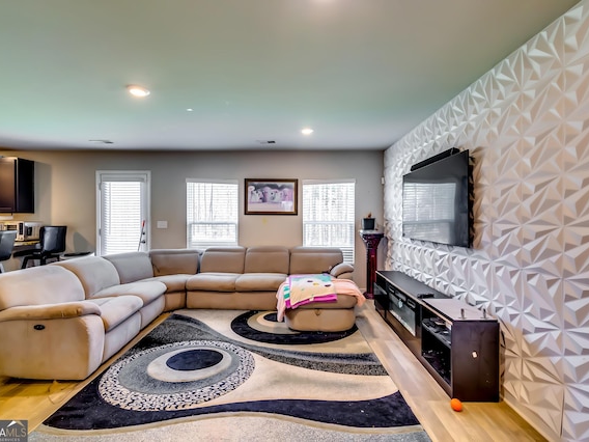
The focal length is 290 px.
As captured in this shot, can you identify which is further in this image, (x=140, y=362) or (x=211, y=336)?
(x=211, y=336)

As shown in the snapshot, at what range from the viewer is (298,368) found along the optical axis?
8.16 ft

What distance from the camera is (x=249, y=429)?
176 centimetres

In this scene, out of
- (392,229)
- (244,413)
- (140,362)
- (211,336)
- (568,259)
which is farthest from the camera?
(392,229)

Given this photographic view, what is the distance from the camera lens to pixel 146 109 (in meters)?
3.12

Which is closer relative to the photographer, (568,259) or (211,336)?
(568,259)

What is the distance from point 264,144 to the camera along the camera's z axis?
460cm

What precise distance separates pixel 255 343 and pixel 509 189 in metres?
2.61

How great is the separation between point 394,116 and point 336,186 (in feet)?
6.27

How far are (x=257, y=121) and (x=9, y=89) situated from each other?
2329mm

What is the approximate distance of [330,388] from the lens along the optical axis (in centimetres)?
220

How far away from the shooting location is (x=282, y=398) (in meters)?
2.06

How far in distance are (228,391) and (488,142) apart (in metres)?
2.78

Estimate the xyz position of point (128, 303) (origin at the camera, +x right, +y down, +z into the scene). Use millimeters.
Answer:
(-1688, 837, 2924)

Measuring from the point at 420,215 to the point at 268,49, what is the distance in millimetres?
2367

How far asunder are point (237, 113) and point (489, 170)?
2.49m

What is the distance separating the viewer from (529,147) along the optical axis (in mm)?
1900

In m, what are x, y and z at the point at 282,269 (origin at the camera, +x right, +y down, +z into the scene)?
(-0.19, 0.78, 4.67)

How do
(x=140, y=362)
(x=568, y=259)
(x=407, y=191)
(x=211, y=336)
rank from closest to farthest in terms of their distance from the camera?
(x=568, y=259), (x=140, y=362), (x=211, y=336), (x=407, y=191)

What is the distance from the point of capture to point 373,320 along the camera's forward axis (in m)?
3.74

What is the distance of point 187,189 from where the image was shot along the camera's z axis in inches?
202

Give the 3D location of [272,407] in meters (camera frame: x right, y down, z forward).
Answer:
(-0.15, 1.27, 1.97)
